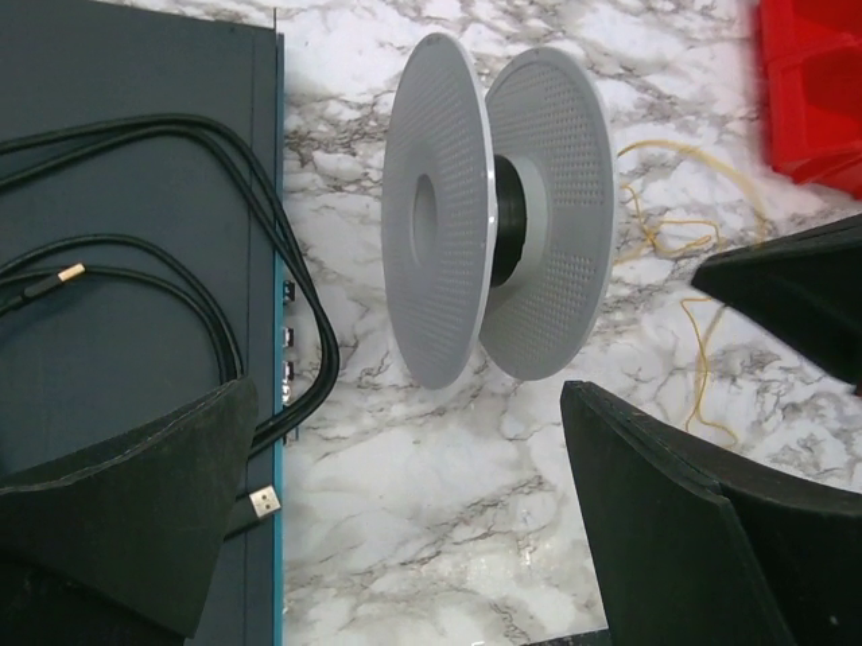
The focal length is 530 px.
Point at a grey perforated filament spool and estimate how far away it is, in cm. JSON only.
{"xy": [521, 263], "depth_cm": 30.3}
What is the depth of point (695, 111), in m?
0.546
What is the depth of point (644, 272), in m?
0.482
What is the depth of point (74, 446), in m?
0.286
